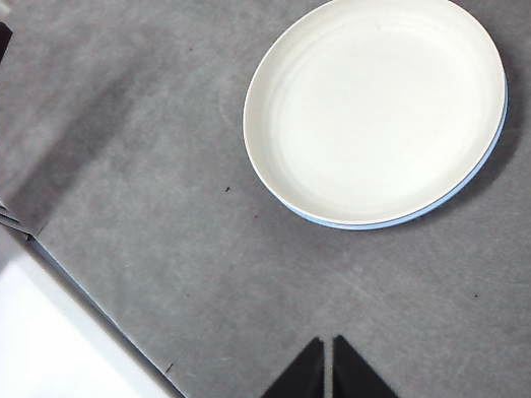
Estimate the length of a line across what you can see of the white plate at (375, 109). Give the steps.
Physical size: about 20.4 cm
Edge pixels: (244, 114), (504, 114)
Size in pixels = 504 - 244 = 260 px
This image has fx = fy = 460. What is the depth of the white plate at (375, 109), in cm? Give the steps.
Depth = focal length * physical size / size in pixels = 460 * 20.4 / 260 = 36.1 cm
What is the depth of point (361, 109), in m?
0.383
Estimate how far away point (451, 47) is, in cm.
36.3
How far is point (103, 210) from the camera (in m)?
0.448
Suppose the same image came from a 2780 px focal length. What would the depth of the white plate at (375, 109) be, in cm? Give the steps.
Depth = focal length * physical size / size in pixels = 2780 * 20.4 / 260 = 218.1 cm
